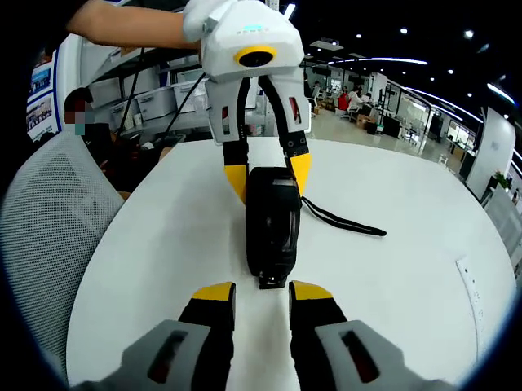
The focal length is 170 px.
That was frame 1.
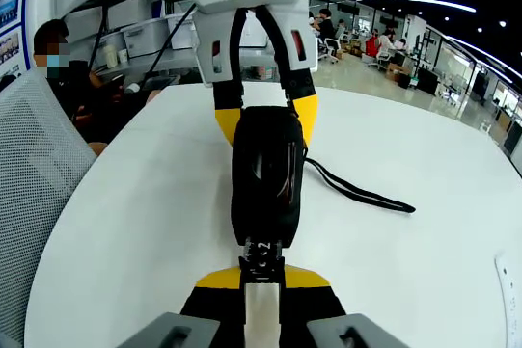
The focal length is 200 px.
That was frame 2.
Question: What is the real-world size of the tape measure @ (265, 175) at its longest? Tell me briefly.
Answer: Estimated 0.086 metres.

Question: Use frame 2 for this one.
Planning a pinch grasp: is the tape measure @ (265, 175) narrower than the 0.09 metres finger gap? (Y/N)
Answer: Y.

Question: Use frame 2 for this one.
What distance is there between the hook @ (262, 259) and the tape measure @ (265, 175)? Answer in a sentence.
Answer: I'd say 0.048 metres.

